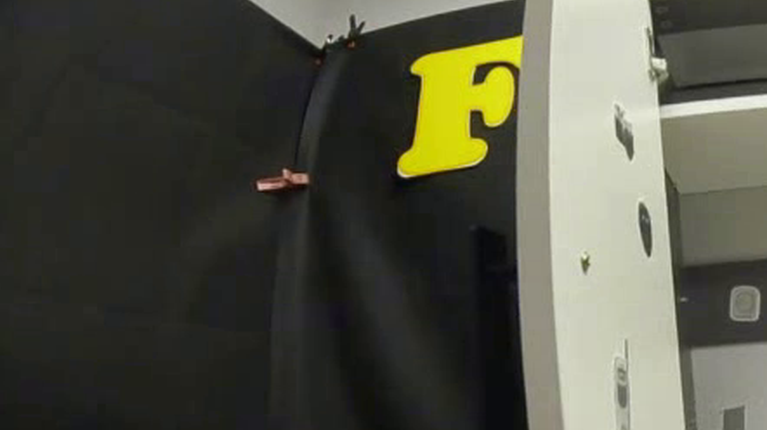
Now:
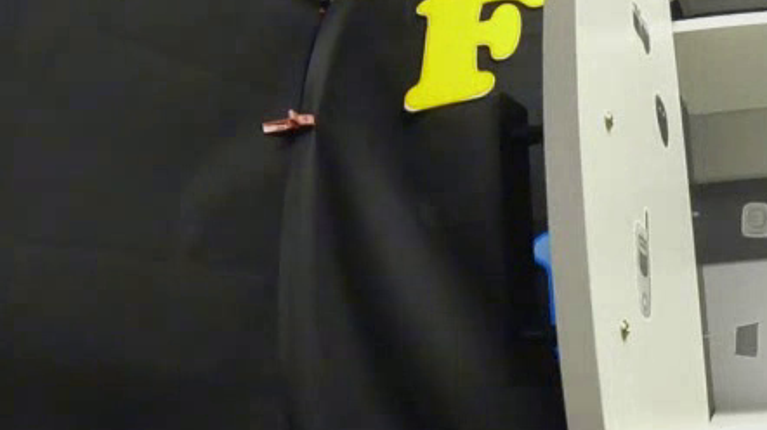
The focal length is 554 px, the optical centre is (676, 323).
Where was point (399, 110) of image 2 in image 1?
[393, 174]
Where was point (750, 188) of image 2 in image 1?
[739, 270]
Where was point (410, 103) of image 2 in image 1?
[403, 168]
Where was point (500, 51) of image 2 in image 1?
[493, 117]
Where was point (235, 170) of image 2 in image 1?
[229, 228]
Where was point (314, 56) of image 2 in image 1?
[309, 111]
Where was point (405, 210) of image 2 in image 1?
[396, 276]
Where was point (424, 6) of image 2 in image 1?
[418, 64]
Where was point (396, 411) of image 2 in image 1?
out of view
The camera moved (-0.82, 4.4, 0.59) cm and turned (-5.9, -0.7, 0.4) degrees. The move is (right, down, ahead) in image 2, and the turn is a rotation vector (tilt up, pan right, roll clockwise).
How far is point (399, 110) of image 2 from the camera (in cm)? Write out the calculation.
In image 1: (393, 174)
Lens distortion: too large to triangulate
Depth by eye ≈ 90.3 cm
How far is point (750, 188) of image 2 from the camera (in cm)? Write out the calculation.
In image 1: (739, 270)
Lens distortion: too large to triangulate
Depth by eye ≈ 68.9 cm
